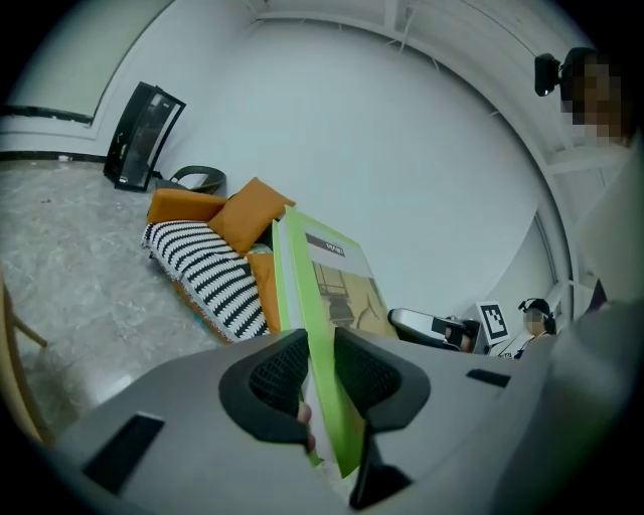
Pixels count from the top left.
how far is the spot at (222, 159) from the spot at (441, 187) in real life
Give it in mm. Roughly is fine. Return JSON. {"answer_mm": 1935}
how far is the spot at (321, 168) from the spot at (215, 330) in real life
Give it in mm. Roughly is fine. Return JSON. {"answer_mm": 1219}
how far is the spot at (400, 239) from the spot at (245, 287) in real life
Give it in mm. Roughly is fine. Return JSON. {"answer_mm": 1075}
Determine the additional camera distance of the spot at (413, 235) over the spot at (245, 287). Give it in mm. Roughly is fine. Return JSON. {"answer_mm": 276}
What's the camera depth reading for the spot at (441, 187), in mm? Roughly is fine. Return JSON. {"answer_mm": 922}
